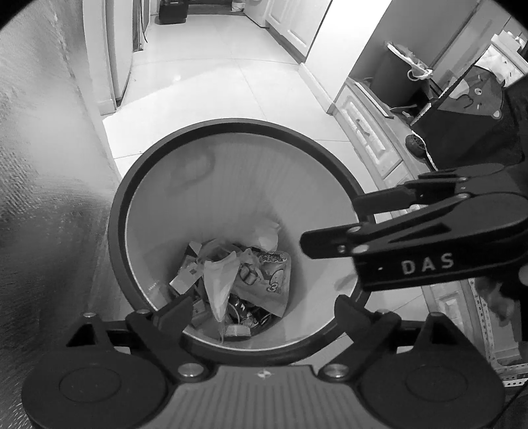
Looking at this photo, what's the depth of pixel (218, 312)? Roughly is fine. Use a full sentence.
In this image, the depth of pixel (218, 312) is roughly 324 mm.
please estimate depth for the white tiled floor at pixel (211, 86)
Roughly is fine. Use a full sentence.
Looking through the camera, the white tiled floor at pixel (211, 86) is about 1061 mm away.
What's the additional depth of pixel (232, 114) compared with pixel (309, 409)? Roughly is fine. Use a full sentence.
The additional distance from the camera to pixel (232, 114), beyond pixel (309, 409), is 949 mm.
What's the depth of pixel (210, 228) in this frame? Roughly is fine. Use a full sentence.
Pixel (210, 228) lies at roughly 404 mm from the camera.
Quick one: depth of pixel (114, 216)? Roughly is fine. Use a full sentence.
From the look of it, pixel (114, 216) is 179 mm from the camera.
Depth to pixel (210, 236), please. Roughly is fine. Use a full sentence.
The distance between the lens and pixel (210, 236) is 422 mm.
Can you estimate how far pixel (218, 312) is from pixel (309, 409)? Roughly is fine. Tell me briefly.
Straight-line distance, pixel (309, 409) to pixel (218, 312): 293 mm.
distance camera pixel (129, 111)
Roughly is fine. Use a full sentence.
The range from the camera to pixel (129, 111) is 878 mm.
